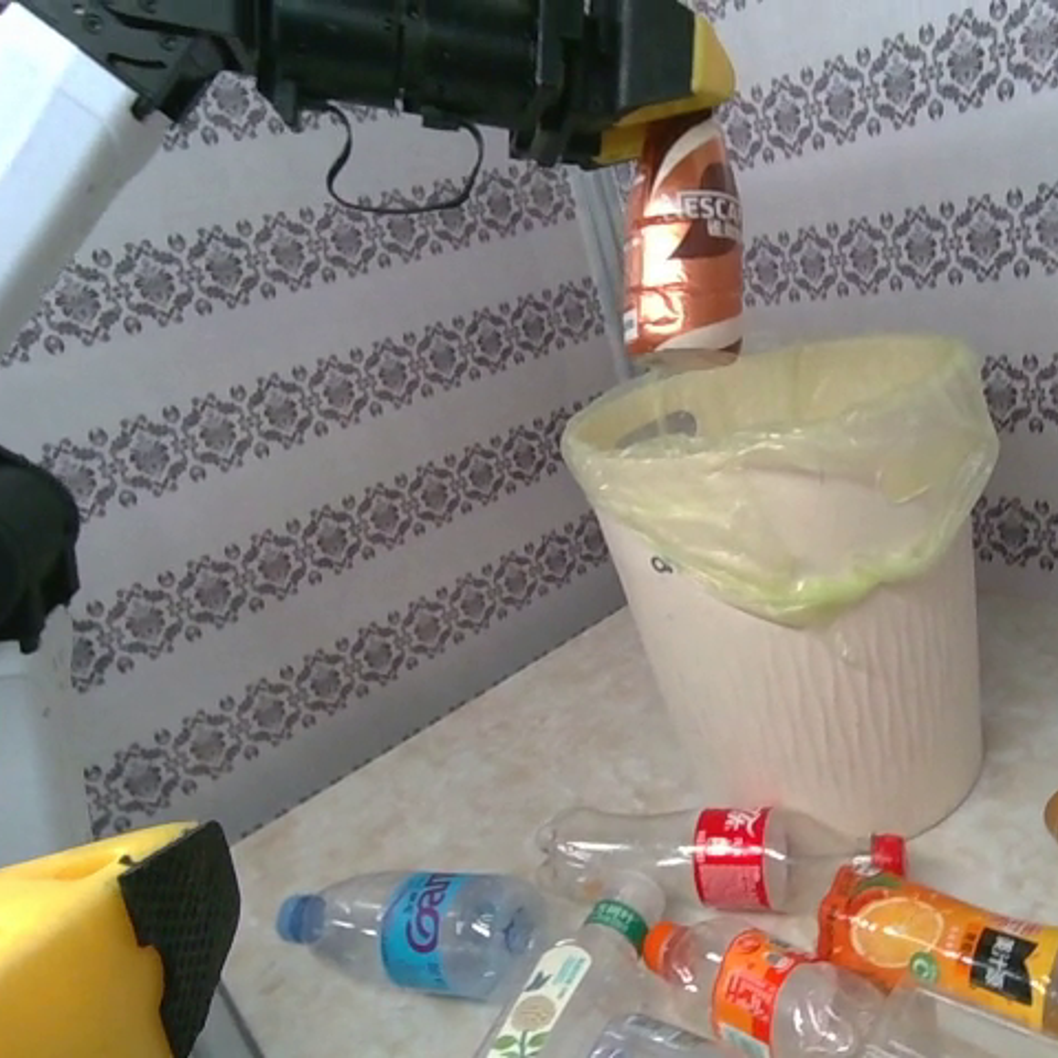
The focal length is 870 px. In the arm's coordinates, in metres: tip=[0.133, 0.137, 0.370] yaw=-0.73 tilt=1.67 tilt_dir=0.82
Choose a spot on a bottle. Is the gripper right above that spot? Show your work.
Bottle: at (682, 245)
Spot straight below the gripper: below the picture
Offset right in the picture ≈ 0.026 m
Offset up in the picture ≈ 0.348 m
Picture right, in the arm's axes = (cos(yaw), sin(yaw)) = (cos(-0.73), sin(-0.73)) = (0.745, -0.667)
Picture up, in the arm's axes = (-sin(yaw), cos(yaw)) = (0.667, 0.745)
Move = offset right × picture right + offset up × picture up = 0.026 × (0.745, -0.667) + 0.348 × (0.667, 0.745) = (0.251, 0.242) m
New position = tip + move = (0.133, 0.137) + (0.251, 0.242) = (0.384, 0.379) m
Distance to move = √(0.251² + 0.242²) = 0.349 m
Lined up (within 0.02 m)? 0.349 ≥ 0.02, so no
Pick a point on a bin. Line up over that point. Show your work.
Bin: at (832, 638)
Spot straight below the gripper: below the picture
Offset right in the picture ≈ 0.061 m
Offset up in the picture ≈ 0.374 m
Picture right, in the arm's axes = (cos(yaw), sin(yaw)) = (cos(-0.73), sin(-0.73)) = (0.745, -0.667)
Picture up, in the arm's axes = (-sin(yaw), cos(yaw)) = (0.667, 0.745)
Move = offset right × picture right + offset up × picture up = 0.061 × (0.745, -0.667) + 0.374 × (0.667, 0.745) = (0.295, 0.238) m
New position = tip + move = (0.133, 0.137) + (0.295, 0.238) = (0.428, 0.375) m
Distance to move = √(0.295² + 0.238²) = 0.379 m
Lined up already (within 0.02 m)? 0.379 ≥ 0.02, so no
